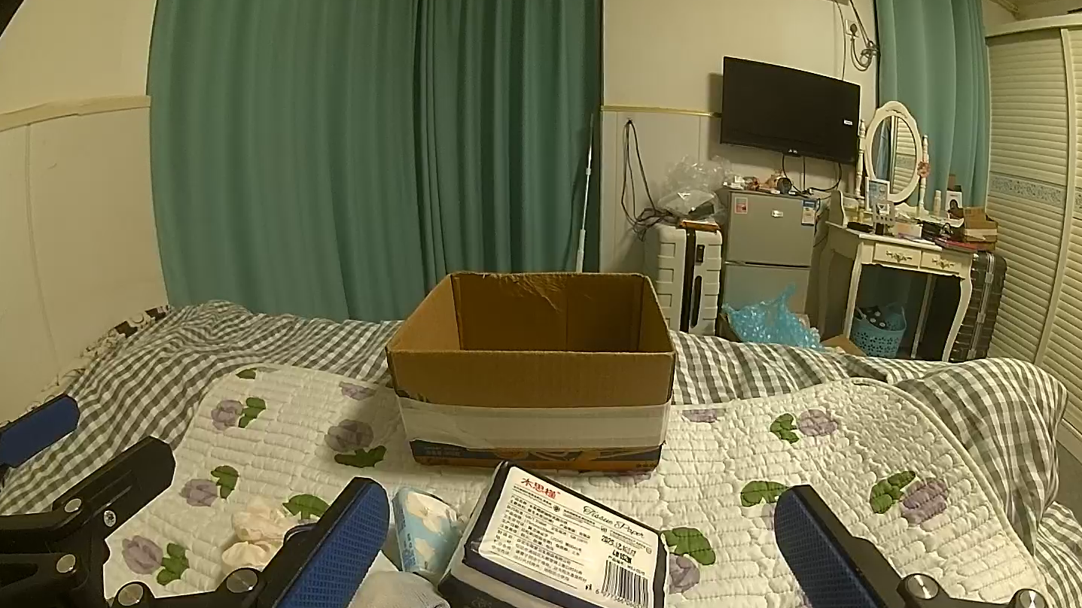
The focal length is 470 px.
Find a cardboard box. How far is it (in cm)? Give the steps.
Position in the image: (536, 394)
Edges: (388, 369), (674, 373)
Apparent span = √((674 − 388)² + (373 − 369)²) = 286 px
Physical span ≈ 21.3 cm
Distance from the camera = focal length × physical span ÷ apparent span = 470 × 21.3 ÷ 286 = 35.0 cm
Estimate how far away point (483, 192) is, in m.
2.15
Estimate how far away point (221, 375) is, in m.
0.43
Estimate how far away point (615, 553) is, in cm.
23.9
